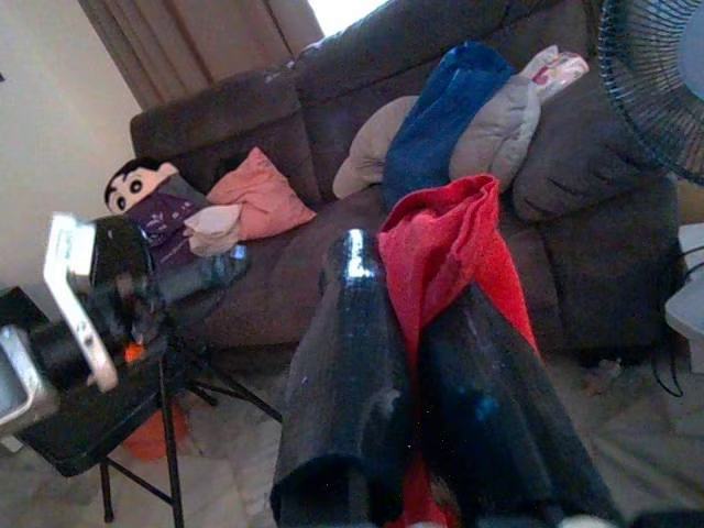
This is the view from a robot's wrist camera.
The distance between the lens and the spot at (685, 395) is 86.5 cm.
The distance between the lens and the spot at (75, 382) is 25.6 cm.
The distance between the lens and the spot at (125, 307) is 25.8 cm.
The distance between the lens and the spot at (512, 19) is 100.0 cm.
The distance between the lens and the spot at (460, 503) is 6.0 cm.
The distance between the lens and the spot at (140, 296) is 25.6 cm.
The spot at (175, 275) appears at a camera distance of 26.6 cm.
